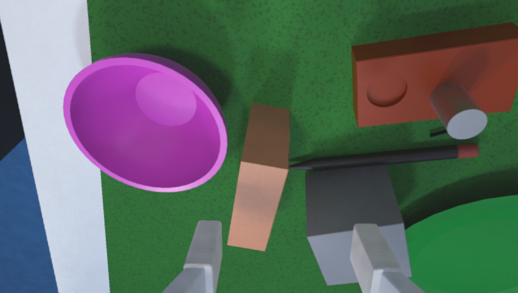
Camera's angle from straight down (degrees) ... 39
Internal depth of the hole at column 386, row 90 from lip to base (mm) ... 4
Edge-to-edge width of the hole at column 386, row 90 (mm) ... 23
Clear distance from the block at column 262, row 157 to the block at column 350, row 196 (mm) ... 25
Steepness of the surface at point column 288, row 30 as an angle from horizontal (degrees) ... 0
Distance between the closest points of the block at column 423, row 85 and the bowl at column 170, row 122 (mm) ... 80
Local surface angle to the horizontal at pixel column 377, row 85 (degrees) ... 0
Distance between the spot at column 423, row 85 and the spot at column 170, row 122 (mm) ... 170
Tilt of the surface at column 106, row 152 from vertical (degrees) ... 18
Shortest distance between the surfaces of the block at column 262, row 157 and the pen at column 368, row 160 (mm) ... 6
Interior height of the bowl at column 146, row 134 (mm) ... 40
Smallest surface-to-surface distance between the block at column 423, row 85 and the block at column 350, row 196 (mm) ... 48
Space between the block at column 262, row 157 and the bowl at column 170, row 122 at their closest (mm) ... 10
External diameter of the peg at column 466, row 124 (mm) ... 19
